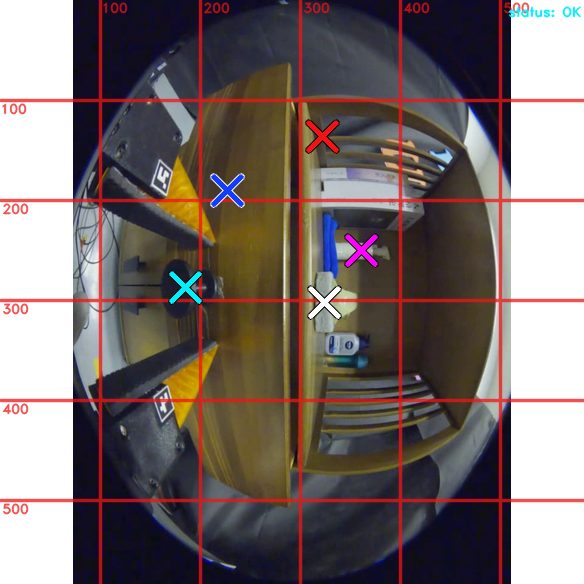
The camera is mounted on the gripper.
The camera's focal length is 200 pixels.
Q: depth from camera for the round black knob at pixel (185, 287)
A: Around 10.4 cm.
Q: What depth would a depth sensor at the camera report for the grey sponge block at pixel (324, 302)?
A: Around 21.4 cm.
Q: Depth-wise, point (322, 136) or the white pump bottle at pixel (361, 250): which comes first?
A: Point (322, 136).
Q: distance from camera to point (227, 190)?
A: Around 13.1 cm.
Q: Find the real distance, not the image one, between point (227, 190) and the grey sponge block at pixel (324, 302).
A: Around 15.9 cm.
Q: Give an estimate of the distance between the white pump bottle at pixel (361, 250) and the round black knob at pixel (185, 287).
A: Around 46.0 cm.
